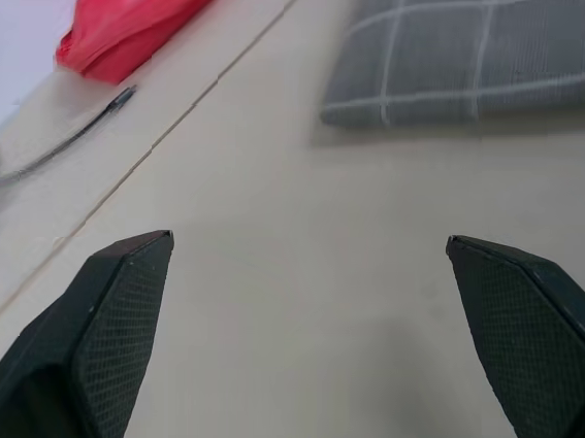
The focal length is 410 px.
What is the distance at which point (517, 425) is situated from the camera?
72 millimetres

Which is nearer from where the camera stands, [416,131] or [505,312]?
[505,312]

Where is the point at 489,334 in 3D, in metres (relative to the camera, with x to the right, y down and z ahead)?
(0.040, 0.024, 0.083)

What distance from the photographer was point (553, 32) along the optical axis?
0.134 meters

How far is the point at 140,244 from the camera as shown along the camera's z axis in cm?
8.2

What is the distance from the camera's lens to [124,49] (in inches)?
13.91

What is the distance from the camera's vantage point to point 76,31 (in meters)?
0.369

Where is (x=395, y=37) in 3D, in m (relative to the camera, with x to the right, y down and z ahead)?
(0.043, -0.076, 0.170)

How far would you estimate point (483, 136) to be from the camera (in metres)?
0.143

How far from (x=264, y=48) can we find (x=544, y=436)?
0.262m

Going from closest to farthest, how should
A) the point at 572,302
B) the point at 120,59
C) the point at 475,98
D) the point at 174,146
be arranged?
the point at 572,302 < the point at 475,98 < the point at 174,146 < the point at 120,59

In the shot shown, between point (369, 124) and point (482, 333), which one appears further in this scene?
point (369, 124)

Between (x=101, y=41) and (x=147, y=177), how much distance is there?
177mm

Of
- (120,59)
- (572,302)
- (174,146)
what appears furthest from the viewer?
(120,59)

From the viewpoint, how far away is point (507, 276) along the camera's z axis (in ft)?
0.249

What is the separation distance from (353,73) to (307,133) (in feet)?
0.109

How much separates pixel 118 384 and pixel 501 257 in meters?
0.073

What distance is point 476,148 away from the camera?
0.465ft

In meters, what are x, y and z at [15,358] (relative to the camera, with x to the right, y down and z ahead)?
(-0.038, 0.019, 0.055)

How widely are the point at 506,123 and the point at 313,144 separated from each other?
7.7cm

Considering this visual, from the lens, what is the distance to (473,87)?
0.138 meters

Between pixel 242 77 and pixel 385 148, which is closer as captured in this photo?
pixel 385 148
